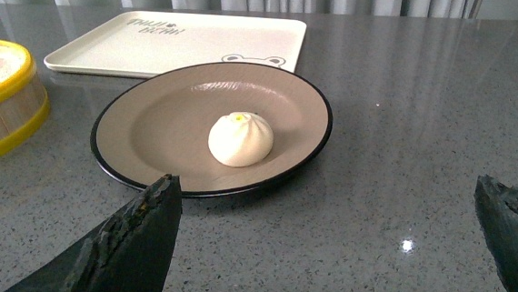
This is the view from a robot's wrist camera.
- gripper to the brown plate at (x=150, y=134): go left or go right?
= left
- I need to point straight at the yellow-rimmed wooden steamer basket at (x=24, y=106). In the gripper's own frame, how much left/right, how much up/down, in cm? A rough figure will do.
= 29 to the left and 12 down
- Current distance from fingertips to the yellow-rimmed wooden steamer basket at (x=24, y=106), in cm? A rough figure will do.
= 41
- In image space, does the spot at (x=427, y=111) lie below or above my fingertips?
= above
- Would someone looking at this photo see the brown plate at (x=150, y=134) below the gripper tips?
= no
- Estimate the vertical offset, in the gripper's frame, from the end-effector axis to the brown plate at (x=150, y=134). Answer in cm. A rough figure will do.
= 14 down
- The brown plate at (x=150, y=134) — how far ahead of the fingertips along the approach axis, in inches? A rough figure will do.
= 9
